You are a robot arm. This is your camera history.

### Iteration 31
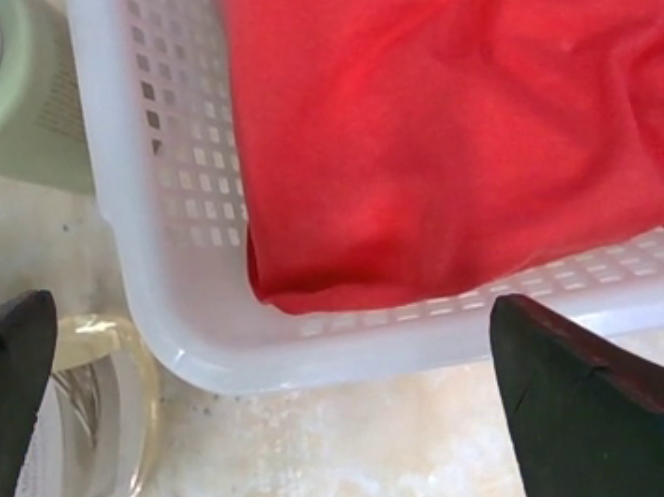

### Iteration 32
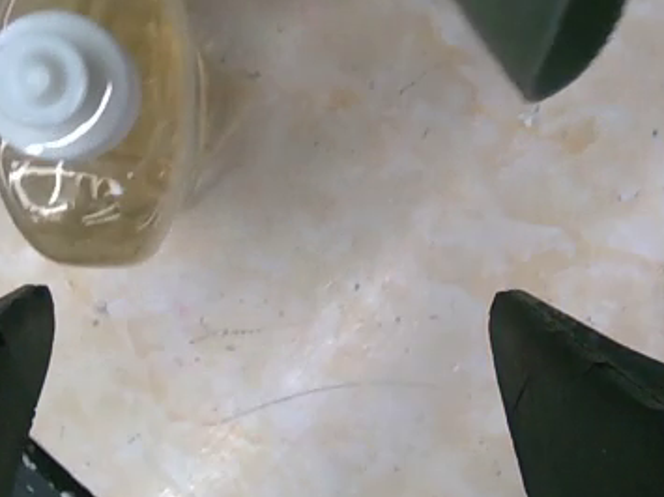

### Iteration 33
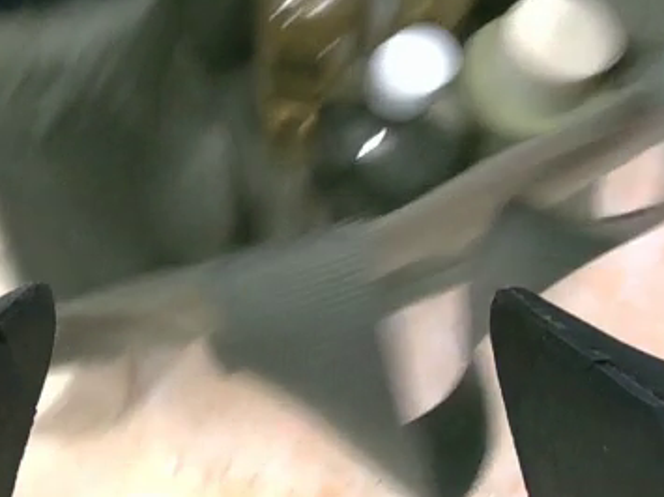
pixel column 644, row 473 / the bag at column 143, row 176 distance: 0.26m
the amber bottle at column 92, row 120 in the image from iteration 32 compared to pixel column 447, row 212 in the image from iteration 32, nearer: the amber bottle at column 92, row 120 in the image from iteration 32
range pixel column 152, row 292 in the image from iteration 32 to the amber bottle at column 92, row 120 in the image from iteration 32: 0.20m
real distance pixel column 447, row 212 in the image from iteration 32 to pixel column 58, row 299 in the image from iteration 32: 0.18m
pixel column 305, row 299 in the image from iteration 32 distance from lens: 0.34m
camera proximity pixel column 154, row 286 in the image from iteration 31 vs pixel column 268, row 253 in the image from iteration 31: pixel column 154, row 286 in the image from iteration 31
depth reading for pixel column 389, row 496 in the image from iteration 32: 0.36m
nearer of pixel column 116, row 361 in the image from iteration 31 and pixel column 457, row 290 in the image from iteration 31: pixel column 457, row 290 in the image from iteration 31
